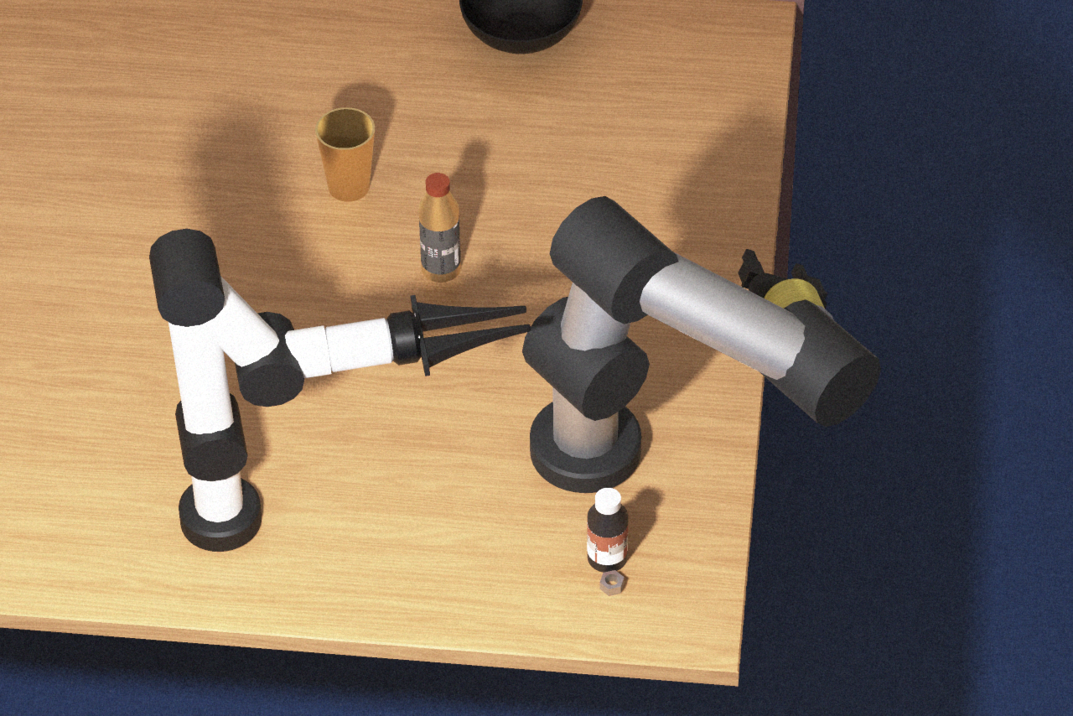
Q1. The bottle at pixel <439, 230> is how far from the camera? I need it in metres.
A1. Around 4.65 meters

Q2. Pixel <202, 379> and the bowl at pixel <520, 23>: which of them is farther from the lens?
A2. The bowl at pixel <520, 23>

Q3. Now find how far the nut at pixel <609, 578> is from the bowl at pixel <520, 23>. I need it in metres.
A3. Around 0.96 meters

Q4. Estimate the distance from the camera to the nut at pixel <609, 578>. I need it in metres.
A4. Around 4.40 meters

